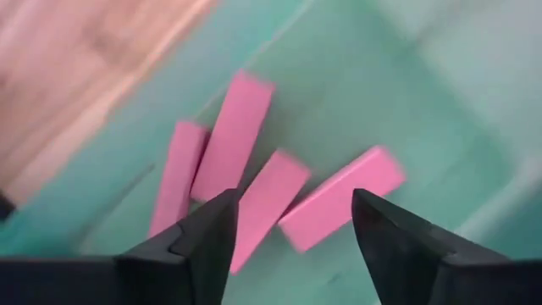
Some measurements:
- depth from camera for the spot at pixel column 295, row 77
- 6.5 inches from the camera.
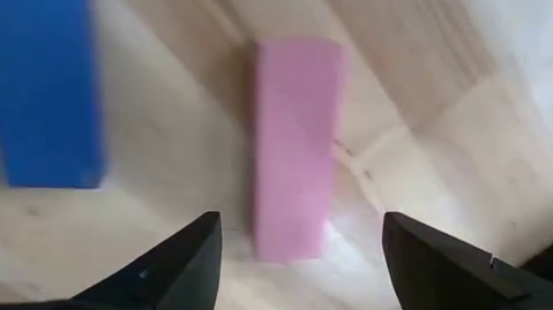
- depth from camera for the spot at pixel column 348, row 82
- 5.1 inches from the camera.
